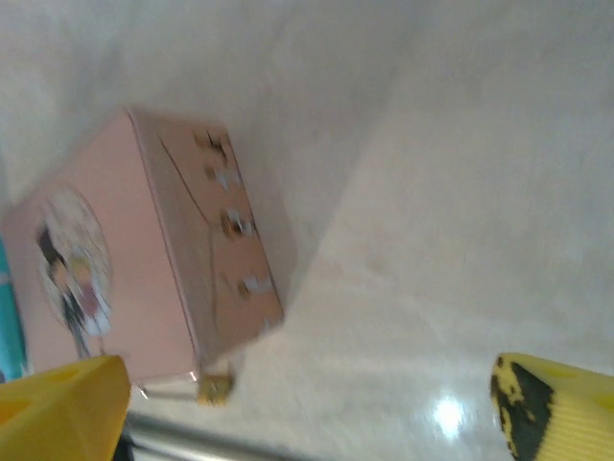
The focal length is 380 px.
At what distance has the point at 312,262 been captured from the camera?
0.274m

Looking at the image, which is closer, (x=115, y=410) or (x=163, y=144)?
(x=115, y=410)

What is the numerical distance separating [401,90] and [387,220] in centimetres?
7.9

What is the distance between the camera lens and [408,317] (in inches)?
9.40

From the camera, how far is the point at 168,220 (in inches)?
9.16

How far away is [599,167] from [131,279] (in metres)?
0.273

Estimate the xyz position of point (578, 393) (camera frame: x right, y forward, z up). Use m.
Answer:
(0.051, 0.069, -0.030)

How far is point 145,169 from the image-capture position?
23.2 cm

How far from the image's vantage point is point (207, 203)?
26.4 centimetres

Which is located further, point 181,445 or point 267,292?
point 181,445

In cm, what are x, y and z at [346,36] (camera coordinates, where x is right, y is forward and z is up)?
(2.8, 24.1, 12.6)

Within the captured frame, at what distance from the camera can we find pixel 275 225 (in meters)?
0.288

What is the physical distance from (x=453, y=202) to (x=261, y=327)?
0.502 ft

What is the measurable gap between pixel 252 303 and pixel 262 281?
2.2 centimetres

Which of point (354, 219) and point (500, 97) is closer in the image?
point (500, 97)

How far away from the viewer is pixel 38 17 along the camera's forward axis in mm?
448

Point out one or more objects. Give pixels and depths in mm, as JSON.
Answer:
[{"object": "padlock", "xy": [216, 387], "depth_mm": 321}]

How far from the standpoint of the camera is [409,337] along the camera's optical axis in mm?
240
